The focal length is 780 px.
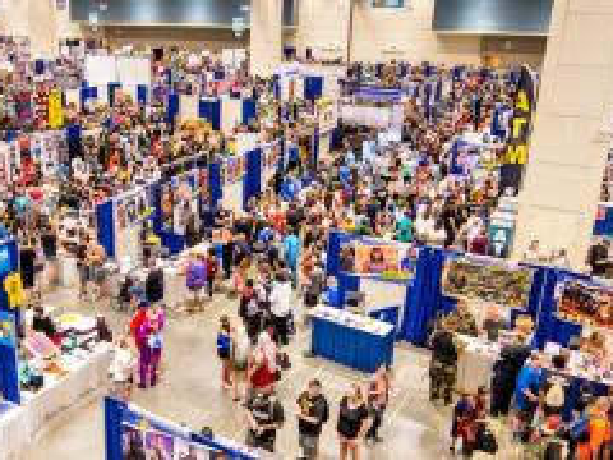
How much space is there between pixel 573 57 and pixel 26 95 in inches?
768

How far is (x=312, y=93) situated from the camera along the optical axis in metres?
30.8

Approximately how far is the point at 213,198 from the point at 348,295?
562 cm

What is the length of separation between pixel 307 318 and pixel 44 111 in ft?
57.1

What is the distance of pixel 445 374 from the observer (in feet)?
35.2

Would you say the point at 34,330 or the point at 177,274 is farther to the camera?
the point at 177,274

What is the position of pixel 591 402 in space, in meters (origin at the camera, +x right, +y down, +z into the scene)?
(3.17, 1.98, 9.69)

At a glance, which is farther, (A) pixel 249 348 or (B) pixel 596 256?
(B) pixel 596 256

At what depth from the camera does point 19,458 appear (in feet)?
29.2

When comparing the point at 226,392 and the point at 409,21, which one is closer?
the point at 226,392

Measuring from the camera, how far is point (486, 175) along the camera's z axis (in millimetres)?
19303

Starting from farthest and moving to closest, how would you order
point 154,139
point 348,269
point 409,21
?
point 409,21
point 154,139
point 348,269

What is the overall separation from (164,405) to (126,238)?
4.87 metres

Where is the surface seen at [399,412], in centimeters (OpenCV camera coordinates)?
(117, 240, 1066)

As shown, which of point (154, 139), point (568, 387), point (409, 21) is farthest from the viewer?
point (409, 21)

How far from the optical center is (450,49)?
4401 centimetres

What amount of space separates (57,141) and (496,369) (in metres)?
14.0

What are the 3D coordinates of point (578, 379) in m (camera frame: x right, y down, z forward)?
(3.21, 1.81, 10.24)

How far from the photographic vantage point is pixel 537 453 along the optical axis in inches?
364

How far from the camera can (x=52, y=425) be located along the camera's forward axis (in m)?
9.58

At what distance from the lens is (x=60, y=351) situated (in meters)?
10.3

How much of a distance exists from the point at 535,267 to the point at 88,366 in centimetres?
632

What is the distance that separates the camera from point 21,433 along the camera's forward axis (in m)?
8.96
